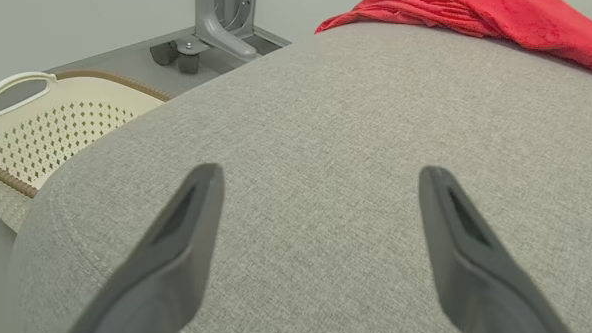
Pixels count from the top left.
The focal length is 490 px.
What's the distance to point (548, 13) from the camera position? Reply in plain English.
The picture puts point (548, 13) at a depth of 46.8 cm.
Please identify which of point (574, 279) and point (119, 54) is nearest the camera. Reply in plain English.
Comparing point (574, 279) and point (119, 54), the smaller distance from the camera belongs to point (574, 279).
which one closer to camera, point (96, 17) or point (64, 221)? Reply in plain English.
Checking point (96, 17) against point (64, 221), the one with less depth is point (64, 221).
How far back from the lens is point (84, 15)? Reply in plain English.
Point (84, 15) is at a depth of 81.4 cm.
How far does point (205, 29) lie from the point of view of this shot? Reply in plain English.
Point (205, 29) sits 100.5 cm from the camera.
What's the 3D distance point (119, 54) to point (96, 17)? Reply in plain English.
Point (119, 54) and point (96, 17) are 8.9 cm apart.
